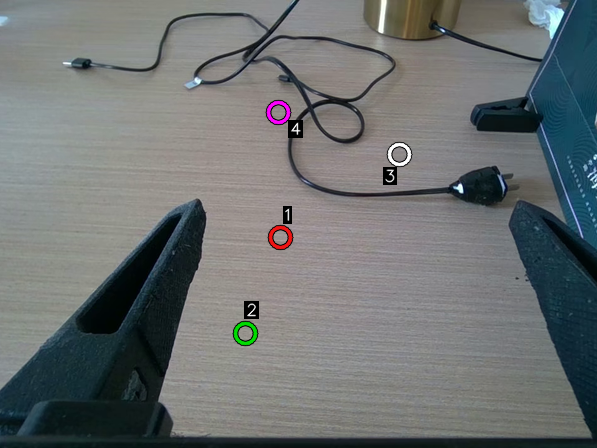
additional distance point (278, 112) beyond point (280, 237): 9.1 cm.
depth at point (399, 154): 37.4 cm.
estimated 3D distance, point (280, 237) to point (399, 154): 14.1 cm.
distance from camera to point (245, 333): 28.3 cm.
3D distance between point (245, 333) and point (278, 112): 23.6 cm.
